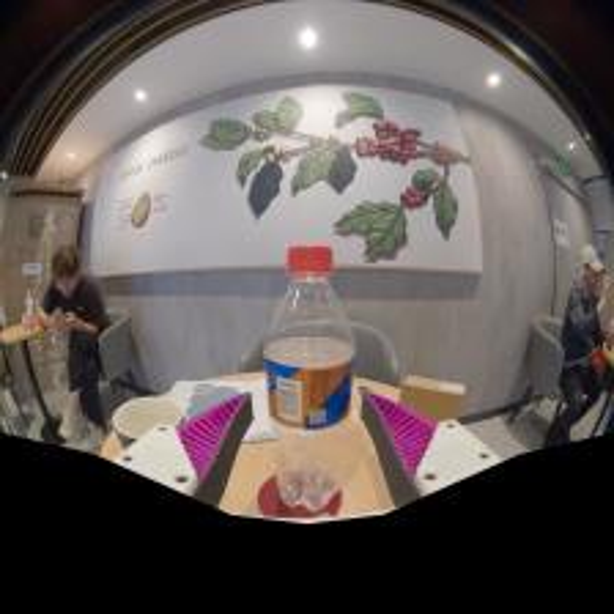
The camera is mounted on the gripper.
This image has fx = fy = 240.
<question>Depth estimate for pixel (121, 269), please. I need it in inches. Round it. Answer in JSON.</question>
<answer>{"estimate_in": 55}</answer>
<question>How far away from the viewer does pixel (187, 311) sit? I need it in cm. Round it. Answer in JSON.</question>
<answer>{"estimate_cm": 140}</answer>
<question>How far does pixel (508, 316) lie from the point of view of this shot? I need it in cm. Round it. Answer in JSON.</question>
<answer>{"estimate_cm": 112}</answer>
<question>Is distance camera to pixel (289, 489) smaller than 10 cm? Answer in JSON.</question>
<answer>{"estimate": false}</answer>
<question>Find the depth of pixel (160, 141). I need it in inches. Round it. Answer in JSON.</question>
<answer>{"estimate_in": 47}</answer>
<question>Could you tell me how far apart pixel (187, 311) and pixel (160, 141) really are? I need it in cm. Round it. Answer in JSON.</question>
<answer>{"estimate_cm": 133}</answer>
